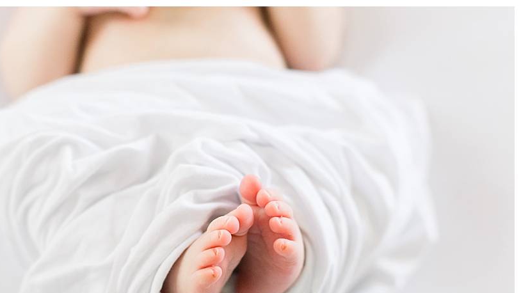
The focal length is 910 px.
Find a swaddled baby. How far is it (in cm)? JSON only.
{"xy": [176, 38], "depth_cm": 54.8}
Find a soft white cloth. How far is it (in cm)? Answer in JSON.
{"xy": [182, 175], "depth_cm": 46.6}
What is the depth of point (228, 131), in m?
0.488
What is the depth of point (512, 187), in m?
0.578
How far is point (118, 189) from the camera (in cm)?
49.1
